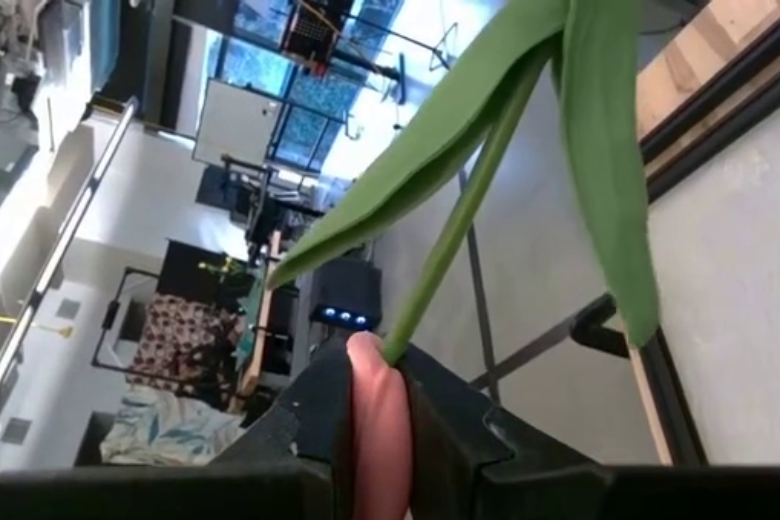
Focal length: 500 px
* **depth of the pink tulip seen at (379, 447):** 3 inches
